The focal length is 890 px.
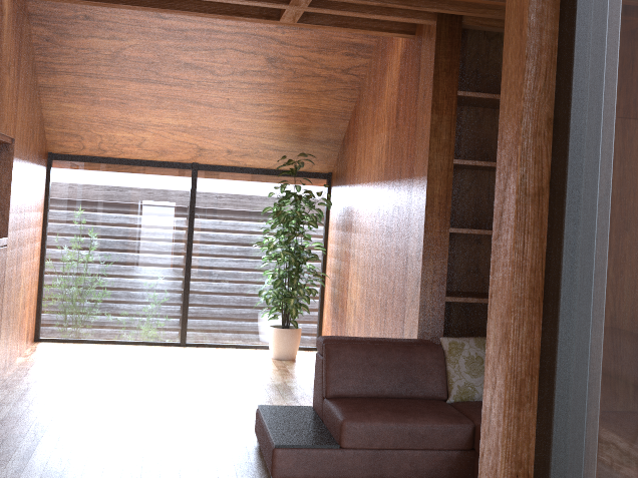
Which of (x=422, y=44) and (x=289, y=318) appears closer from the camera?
(x=422, y=44)

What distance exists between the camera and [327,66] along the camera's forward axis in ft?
21.4

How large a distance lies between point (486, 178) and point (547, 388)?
158 inches

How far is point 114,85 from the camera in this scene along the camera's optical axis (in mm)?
6649

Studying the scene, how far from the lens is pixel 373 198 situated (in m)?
6.10

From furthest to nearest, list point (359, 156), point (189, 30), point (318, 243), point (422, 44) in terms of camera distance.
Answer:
point (318, 243) → point (359, 156) → point (189, 30) → point (422, 44)

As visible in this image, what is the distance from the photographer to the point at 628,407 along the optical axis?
1.20m

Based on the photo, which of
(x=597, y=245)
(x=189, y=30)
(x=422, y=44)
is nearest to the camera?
(x=597, y=245)

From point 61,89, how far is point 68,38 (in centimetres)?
59

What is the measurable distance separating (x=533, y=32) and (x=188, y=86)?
5.50 metres

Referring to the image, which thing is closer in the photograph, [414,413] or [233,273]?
[414,413]

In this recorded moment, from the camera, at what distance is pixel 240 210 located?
769cm

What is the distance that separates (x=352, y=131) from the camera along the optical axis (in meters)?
6.96

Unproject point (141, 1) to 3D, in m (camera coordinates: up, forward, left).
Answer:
(1.34, 4.97, 1.00)

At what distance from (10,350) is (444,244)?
325 centimetres

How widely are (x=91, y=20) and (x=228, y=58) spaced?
981mm

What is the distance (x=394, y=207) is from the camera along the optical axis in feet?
18.0

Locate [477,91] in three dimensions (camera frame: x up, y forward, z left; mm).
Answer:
(888, 5290, -958)

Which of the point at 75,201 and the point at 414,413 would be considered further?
the point at 75,201

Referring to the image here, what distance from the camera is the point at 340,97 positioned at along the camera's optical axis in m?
6.84

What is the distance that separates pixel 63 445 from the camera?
4393 mm

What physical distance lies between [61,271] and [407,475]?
4363 mm

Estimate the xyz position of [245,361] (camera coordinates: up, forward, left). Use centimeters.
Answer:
(-96, 708, 58)
